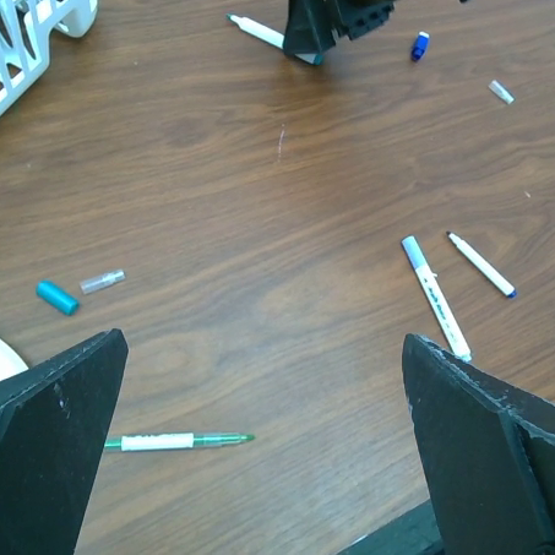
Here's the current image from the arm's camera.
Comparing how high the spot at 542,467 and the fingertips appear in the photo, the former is lower.
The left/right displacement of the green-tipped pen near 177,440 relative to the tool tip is 7 cm to the left.
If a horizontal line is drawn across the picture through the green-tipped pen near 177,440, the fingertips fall above it.
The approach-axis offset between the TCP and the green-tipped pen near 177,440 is 5 cm.
